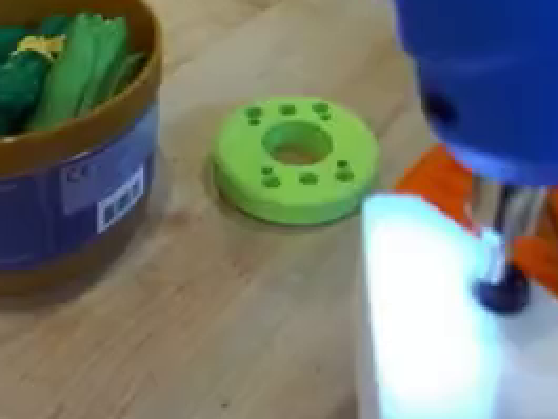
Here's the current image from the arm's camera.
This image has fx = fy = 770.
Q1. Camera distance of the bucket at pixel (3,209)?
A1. Its depth is about 11 inches.

